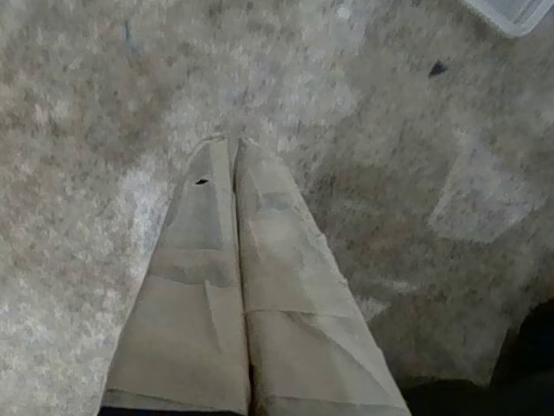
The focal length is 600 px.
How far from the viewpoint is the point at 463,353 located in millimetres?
575

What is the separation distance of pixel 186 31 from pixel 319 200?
0.586ft

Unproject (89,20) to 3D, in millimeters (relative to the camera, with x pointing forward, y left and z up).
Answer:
(454, 149, 149)

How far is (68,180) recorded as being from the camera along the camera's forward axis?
0.483m

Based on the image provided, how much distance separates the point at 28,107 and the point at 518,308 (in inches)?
18.08

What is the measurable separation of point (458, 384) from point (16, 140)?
43.7cm

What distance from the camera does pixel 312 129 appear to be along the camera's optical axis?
50.3cm

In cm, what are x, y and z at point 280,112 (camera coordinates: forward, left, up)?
(49.6, -0.1, 7.8)

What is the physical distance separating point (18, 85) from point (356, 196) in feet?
0.974

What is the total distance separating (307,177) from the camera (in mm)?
510

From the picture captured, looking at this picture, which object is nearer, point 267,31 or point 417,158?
point 267,31

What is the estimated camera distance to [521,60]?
513 millimetres

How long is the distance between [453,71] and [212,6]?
202 mm

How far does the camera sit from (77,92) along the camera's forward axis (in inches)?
18.35

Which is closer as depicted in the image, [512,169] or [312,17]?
[312,17]

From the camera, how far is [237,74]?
48.2 cm

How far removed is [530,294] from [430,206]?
124 mm

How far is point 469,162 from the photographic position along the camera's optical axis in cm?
52.9

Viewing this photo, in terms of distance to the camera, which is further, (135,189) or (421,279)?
(421,279)

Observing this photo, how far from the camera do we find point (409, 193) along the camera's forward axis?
1.735 feet

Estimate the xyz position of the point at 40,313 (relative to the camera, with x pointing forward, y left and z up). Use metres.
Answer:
(0.508, 0.211, -0.095)
